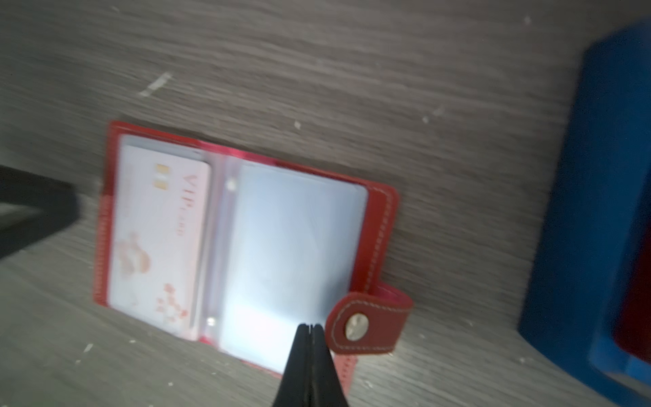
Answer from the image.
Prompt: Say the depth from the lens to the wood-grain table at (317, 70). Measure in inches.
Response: Looks like 4.0 in.

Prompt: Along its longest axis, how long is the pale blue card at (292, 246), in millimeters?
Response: My estimate is 92 mm.

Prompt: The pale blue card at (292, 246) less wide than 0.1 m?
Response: Yes

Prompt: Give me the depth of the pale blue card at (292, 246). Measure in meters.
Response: I'd estimate 0.104 m.

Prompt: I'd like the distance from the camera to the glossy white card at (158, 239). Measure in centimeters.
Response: Looks like 12.1 cm.

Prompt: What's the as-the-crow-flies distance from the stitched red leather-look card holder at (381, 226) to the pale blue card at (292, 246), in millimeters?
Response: They're about 41 mm apart.

